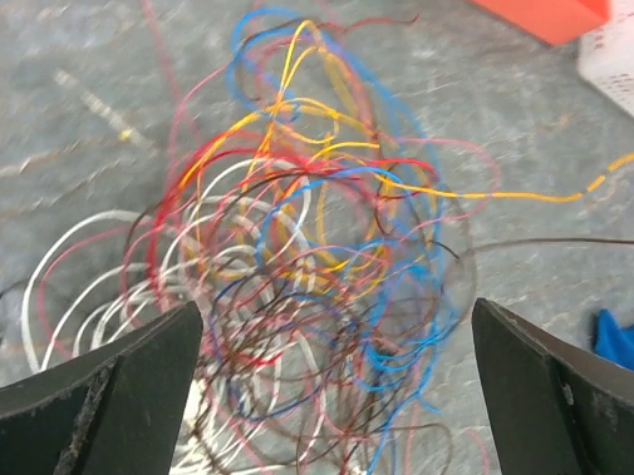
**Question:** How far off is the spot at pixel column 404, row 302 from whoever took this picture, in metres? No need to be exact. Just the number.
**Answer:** 0.39

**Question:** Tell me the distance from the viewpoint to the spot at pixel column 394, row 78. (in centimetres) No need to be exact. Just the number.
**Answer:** 41

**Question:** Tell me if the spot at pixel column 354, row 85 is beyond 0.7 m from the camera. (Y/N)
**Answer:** N

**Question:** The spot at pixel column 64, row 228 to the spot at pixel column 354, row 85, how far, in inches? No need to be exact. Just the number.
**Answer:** 9

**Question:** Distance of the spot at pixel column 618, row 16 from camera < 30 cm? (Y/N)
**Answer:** N

